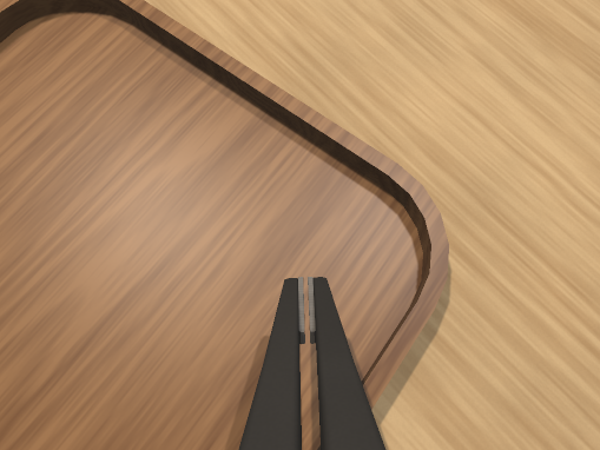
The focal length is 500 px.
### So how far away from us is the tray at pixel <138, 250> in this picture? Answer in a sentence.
Its depth is about 0.192 m.

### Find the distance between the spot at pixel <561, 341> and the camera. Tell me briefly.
Roughly 0.188 m from the viewpoint.

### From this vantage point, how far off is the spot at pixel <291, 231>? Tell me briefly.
0.196 m.

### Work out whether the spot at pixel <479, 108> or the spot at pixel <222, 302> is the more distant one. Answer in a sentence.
The spot at pixel <479, 108> sits farther back.

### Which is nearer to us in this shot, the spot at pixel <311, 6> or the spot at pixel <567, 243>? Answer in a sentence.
The spot at pixel <567, 243> is the nearer one.

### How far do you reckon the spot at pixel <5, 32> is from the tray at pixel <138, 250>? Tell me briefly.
Roughly 0.120 m in a straight line.

